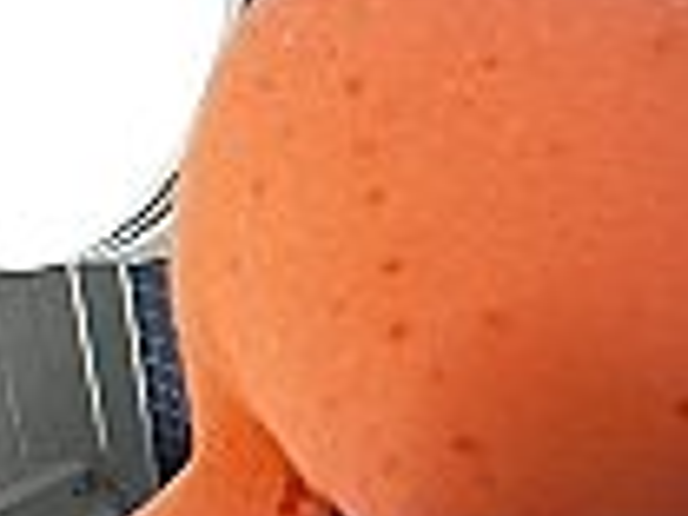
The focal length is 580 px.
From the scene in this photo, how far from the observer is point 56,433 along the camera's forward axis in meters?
1.050

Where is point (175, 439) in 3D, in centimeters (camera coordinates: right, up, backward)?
(-34.1, -36.8, -113.9)

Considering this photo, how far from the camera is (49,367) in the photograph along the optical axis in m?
1.016

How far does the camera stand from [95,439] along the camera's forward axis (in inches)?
44.42

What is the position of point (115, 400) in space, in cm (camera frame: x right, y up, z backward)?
(-45.0, -28.0, -110.1)

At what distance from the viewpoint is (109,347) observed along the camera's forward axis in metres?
1.081

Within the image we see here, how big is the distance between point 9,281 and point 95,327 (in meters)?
0.185

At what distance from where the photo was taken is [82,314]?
40.98 inches

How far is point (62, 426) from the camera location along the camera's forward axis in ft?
3.476

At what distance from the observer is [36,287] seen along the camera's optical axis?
975mm

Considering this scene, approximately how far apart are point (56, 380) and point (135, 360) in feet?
0.501

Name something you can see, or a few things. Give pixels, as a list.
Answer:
- orange sponge [519, 248]
- closed lid [23, 95]

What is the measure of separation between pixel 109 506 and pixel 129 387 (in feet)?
0.748

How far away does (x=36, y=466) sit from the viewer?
1.021 metres
